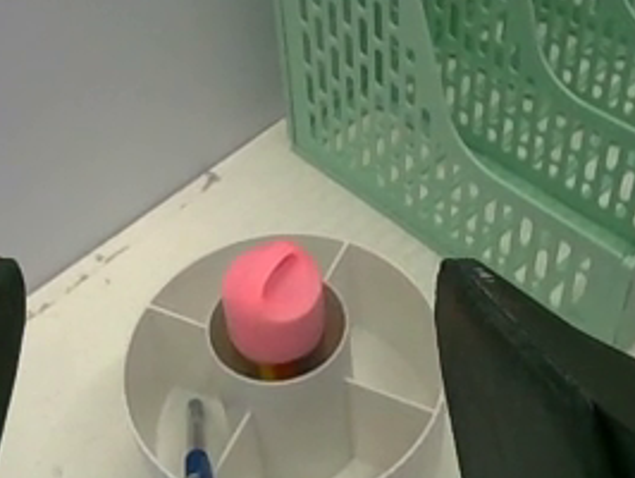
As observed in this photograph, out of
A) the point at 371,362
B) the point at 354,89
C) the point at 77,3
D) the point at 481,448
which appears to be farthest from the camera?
the point at 354,89

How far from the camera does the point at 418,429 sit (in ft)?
1.355

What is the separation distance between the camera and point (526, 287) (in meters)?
0.529

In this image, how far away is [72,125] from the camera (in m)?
0.536

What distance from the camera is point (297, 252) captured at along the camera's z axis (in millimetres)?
382

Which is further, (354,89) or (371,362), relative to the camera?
(354,89)

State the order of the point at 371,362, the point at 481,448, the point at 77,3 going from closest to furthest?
the point at 481,448 < the point at 371,362 < the point at 77,3

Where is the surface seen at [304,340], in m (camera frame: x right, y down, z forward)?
(-0.006, 0.041, 0.382)

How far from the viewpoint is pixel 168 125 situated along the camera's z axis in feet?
1.943

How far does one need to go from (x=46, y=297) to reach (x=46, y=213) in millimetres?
56

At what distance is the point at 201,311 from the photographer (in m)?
0.465

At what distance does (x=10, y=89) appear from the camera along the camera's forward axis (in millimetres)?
491

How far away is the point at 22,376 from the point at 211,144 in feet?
0.647

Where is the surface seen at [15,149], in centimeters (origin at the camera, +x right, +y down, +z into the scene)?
(-17.0, -5.0, 51.5)

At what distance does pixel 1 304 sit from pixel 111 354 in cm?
41.7

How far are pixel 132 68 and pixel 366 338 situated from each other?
0.217m

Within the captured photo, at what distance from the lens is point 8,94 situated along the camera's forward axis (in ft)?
1.614

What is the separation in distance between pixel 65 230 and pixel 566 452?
518 mm

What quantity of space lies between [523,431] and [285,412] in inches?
11.93

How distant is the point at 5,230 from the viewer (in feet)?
1.767

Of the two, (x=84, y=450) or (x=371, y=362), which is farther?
(x=84, y=450)

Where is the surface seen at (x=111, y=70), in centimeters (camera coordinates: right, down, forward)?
(-12.1, -9.8, 53.4)
